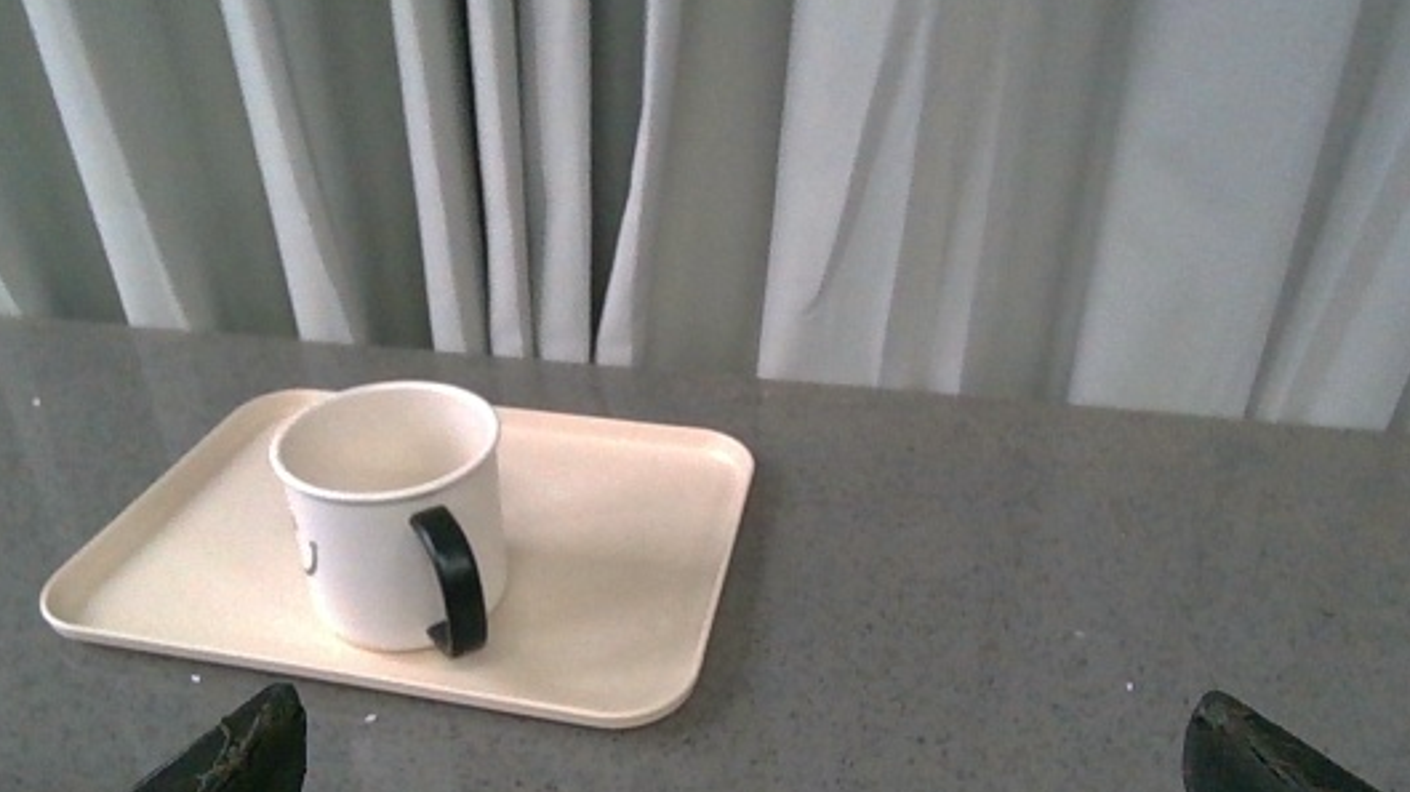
Work out how long the mug is. -> It's 121mm long.
Edge to edge, how wide is the mug? -> About 84mm across.
